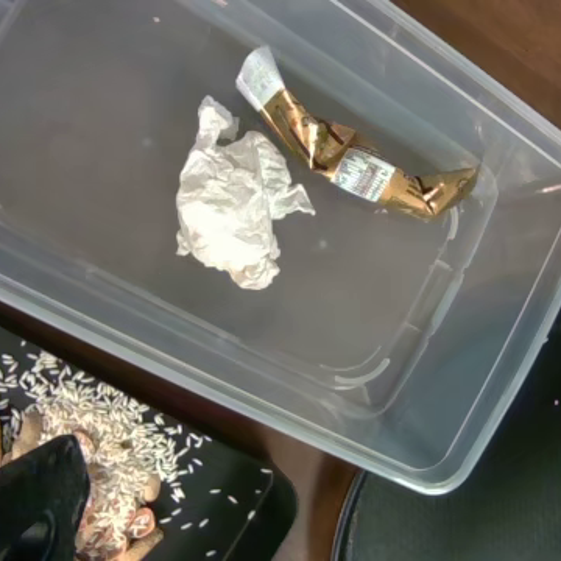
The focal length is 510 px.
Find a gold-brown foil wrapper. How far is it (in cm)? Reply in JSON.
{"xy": [326, 142], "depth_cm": 28.5}
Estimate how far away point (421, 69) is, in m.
0.252
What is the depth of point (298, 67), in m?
0.310
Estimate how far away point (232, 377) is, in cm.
30.0
